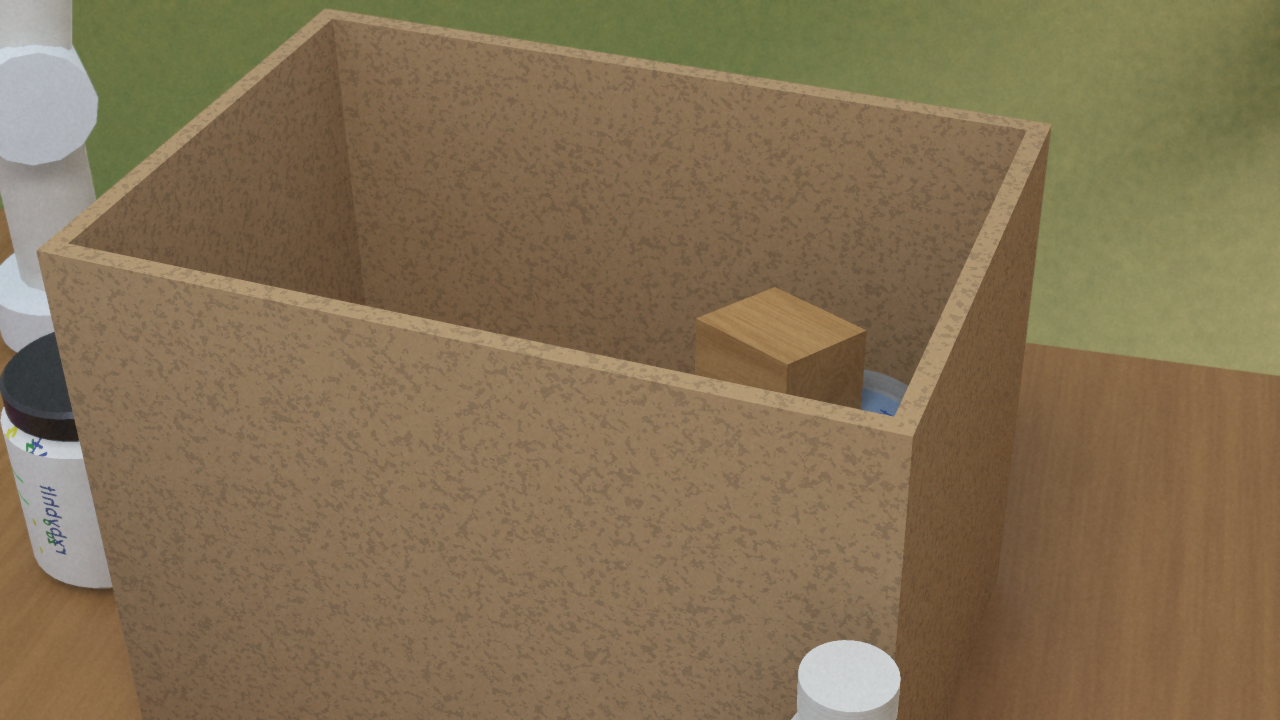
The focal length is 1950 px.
3D distance between the spot at pixel (631, 178) and the spot at pixel (7, 427): 279 mm.
the spot at pixel (120, 642) distance from the block @ (783, 348): 317 mm.
nearest pick (the block @ (783, 348), the spot at pixel (120, 642)): The block @ (783, 348).
the spot at pixel (631, 178) camera distance: 785 mm.
viewer distance to the spot at pixel (7, 427): 809 mm.
